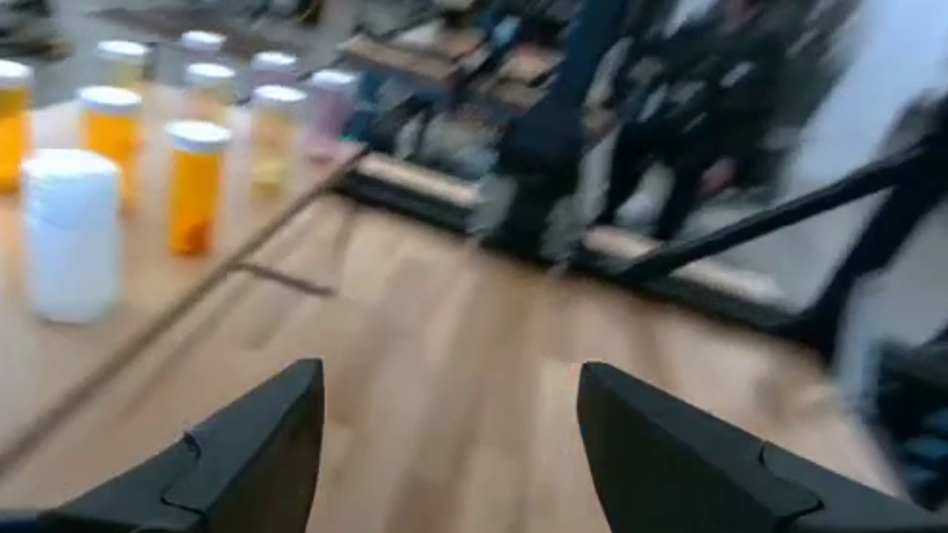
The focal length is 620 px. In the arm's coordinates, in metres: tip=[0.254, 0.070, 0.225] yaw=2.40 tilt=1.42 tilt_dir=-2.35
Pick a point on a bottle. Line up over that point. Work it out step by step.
Bottle: pixel (73, 234)
Going straight down, the gripper lands: below the picture
Error right in the picture ~ -0.123 m
Error up in the picture ~ 0.117 m
Picture right, in the arm's axes = (cos(yaw), sin(yaw)) = (cos(2.40), sin(2.40)) = (-0.737, 0.675)
Picture up, in the arm's axes = (-sin(yaw), cos(yaw)) = (-0.675, -0.737)
Move = error right * picture right + error up * picture up = -0.123 * (-0.737, 0.675) + 0.117 * (-0.675, -0.737) = (0.012, -0.169) m
Target = tip + move = (0.254, 0.070) + (0.012, -0.169) = (0.266, -0.099) m
Length of the move = sqrt(0.012**2 + (-0.169)**2) = 0.169 m
Already lined up (within 0.02 m)? 0.169 >= 0.02, so no
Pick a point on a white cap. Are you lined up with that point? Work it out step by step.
White cap: pixel (197, 136)
Going straight down, the gripper lands: below the picture
Error right in the picture ~ -0.099 m
Error up in the picture ~ 0.186 m
Picture right, in the arm's axes = (cos(yaw), sin(yaw)) = (cos(2.40), sin(2.40)) = (-0.737, 0.675)
Picture up, in the arm's axes = (-sin(yaw), cos(yaw)) = (-0.675, -0.737)
Move = error right * picture right + error up * picture up = -0.099 * (-0.737, 0.675) + 0.186 * (-0.675, -0.737) = (-0.053, -0.204) m
Target = tip + move = (0.254, 0.070) + (-0.053, -0.204) = (0.201, -0.134) m
Length of the move = sqrt((-0.053)**2 + (-0.204)**2) = 0.211 m
Lined up (within 0.02 m)? 0.211 >= 0.02, so no
